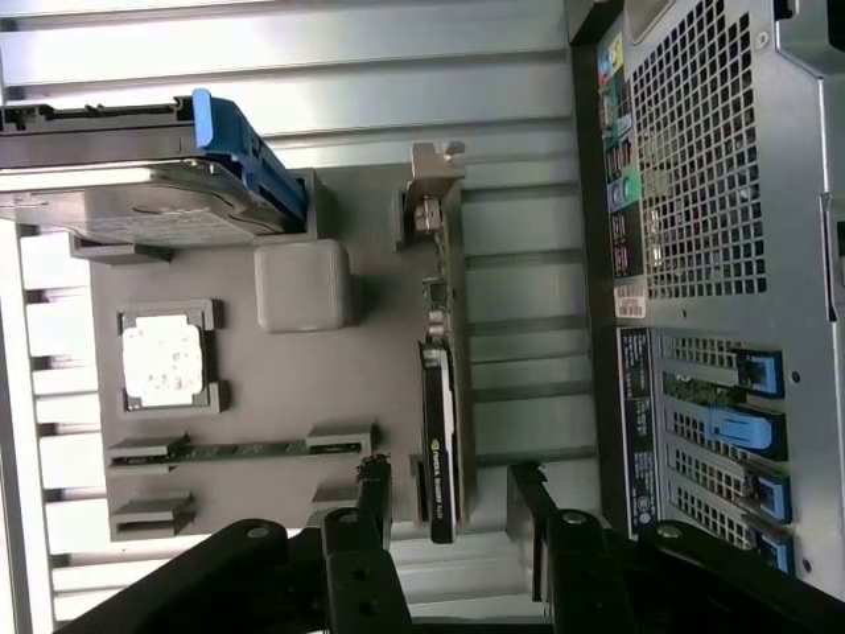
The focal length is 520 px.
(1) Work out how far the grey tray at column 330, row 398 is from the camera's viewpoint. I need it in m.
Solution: 0.305
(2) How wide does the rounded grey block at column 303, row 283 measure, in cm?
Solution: 3.0
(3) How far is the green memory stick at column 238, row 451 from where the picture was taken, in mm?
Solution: 288
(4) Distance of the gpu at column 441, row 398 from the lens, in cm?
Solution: 22.9
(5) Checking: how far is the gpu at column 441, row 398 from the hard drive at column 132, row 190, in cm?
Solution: 14.1
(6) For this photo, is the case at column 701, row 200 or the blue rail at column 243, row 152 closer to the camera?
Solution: blue rail
